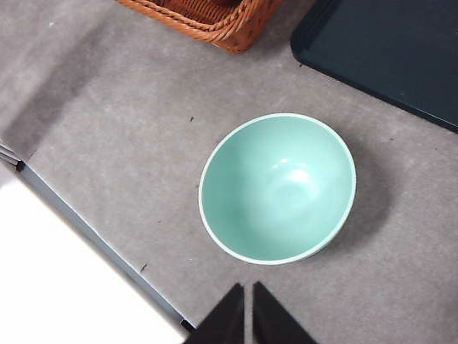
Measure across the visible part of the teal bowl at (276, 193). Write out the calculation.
Real size ~ 12.3 cm
Opposite edges: (199, 189), (354, 189)
Apparent size = 354 - 199 = 155 px
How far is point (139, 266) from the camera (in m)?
0.363
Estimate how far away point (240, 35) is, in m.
0.371
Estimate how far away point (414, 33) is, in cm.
34.2
